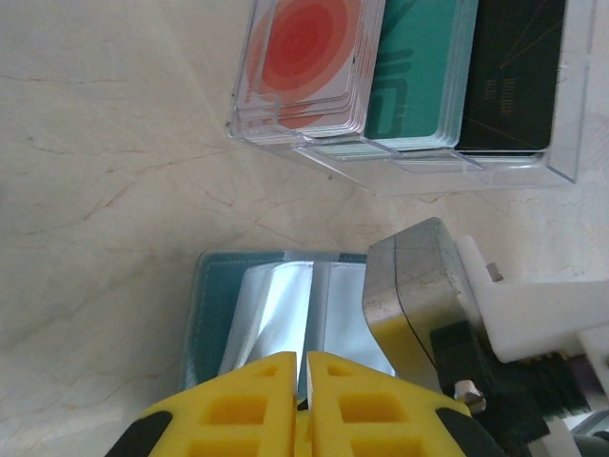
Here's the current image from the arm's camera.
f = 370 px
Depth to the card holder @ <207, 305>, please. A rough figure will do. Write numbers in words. Sixteen centimetres
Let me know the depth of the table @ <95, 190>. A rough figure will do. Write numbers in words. Thirteen centimetres
